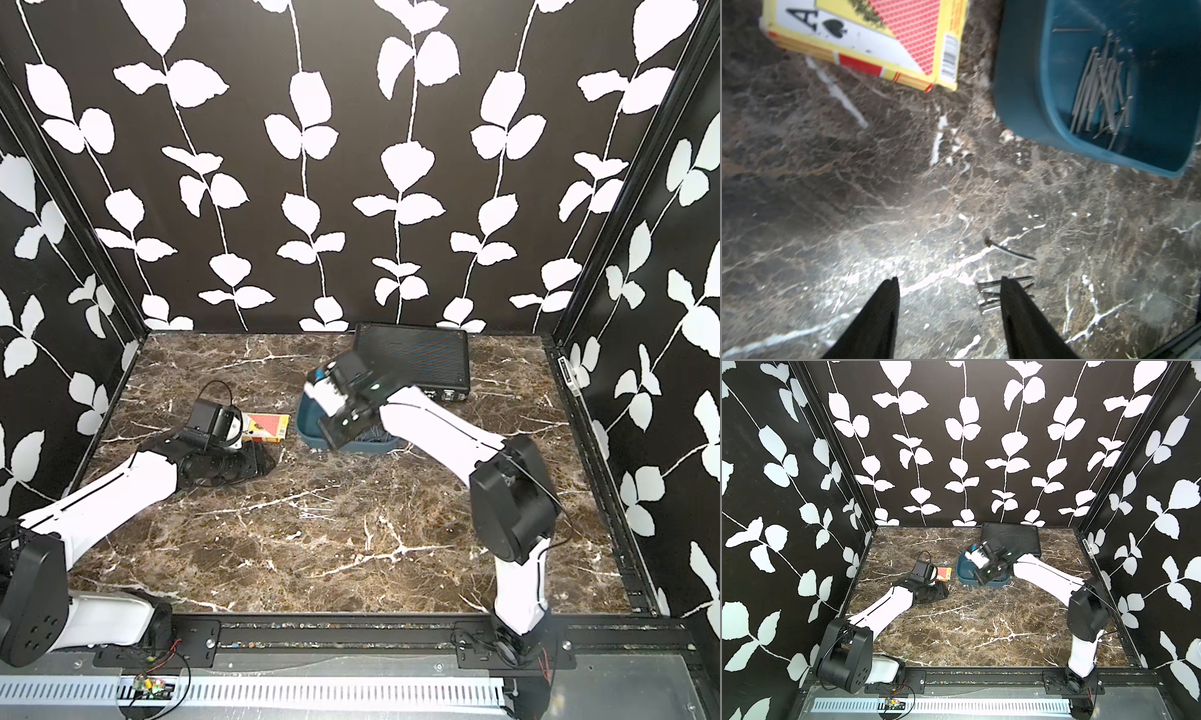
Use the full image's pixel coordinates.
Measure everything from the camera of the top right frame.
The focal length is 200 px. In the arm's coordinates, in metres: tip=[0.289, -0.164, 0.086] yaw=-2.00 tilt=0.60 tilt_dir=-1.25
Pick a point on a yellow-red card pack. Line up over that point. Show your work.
Yellow-red card pack: at (886, 40)
Where the gripper would land: (910, 236)
Offset right in the picture ~ -0.018 m
Offset up in the picture ~ 0.124 m
Picture right, in the arm's axes = (cos(yaw), sin(yaw)) = (cos(-2.00), sin(-2.00)) = (-0.416, -0.909)
Picture up, in the arm's axes = (-sin(yaw), cos(yaw)) = (0.909, -0.416)
Move = offset right * picture right + offset up * picture up = -0.018 * (-0.416, -0.909) + 0.124 * (0.909, -0.416) = (0.120, -0.035) m
Goal = tip + move = (0.289, -0.164) + (0.120, -0.035) = (0.409, -0.199) m
Distance to move = sqrt(0.120**2 + (-0.035)**2) = 0.125 m
Lined up before moving (within 0.02 m)? 0.125 >= 0.02, so no
